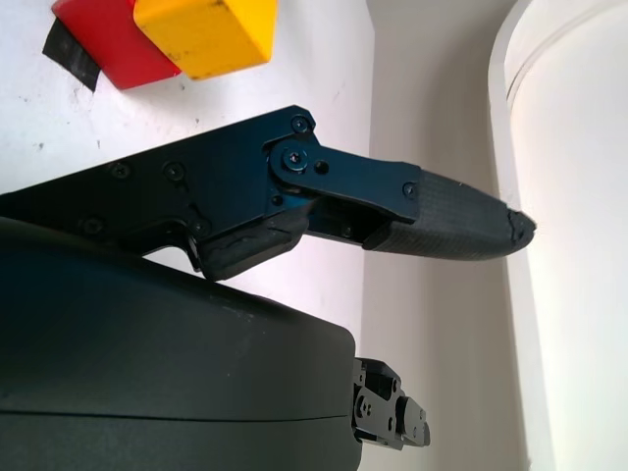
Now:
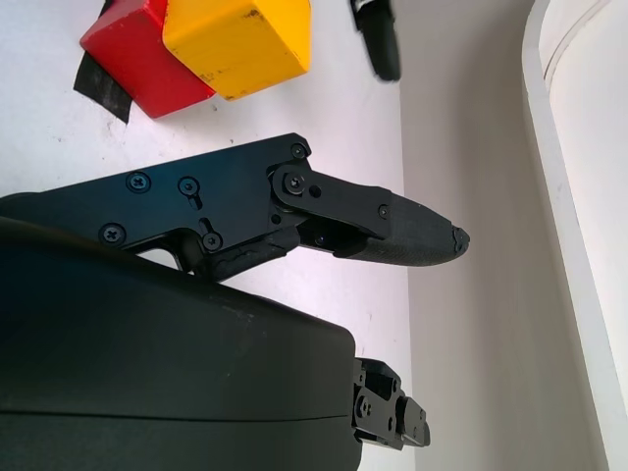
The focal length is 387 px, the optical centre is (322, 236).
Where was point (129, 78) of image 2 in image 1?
[98, 48]
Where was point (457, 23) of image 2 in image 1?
[433, 31]
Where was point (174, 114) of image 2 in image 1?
[140, 87]
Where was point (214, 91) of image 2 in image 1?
[180, 70]
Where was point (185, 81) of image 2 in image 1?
[153, 58]
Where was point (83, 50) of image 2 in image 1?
[55, 16]
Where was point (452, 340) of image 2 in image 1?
[403, 334]
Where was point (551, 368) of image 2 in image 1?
[490, 364]
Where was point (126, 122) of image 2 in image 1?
[92, 90]
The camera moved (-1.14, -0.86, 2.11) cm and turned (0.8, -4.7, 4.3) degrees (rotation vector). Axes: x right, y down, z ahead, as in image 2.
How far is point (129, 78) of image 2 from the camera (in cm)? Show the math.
Same point in image 1: (98, 48)
Lens distortion: small
With the camera's turn undone = (98, 48) rotated by (-0.8, 4.7, -4.3) degrees = (127, 78)
Parallax in x = 127 - 129 = -2 px, too small to triangulate
Depth ≈ 19.5 cm
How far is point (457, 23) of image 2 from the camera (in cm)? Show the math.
Same point in image 1: (433, 31)
Lens distortion: small
With the camera's turn undone = (433, 31) rotated by (-0.8, 4.7, -4.3) degrees = (451, 24)
Parallax in x = 451 - 457 = -6 px, too small to triangulate
Depth ≈ 108.7 cm
